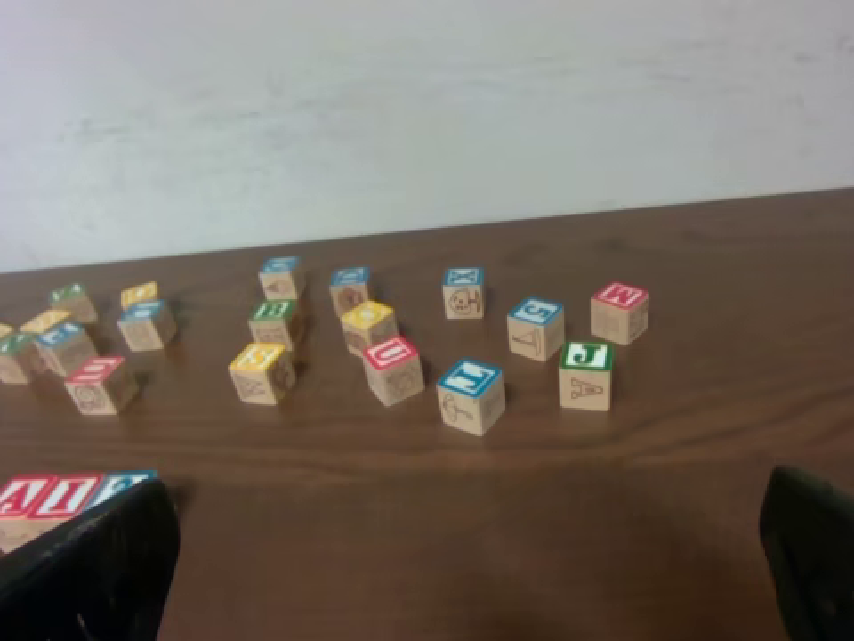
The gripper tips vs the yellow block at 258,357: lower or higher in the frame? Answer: lower
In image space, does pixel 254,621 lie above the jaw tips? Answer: no
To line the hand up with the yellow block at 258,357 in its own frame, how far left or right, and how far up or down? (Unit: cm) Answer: left 13.6, down 11.6
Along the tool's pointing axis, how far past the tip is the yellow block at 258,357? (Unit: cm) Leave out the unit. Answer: 27.2
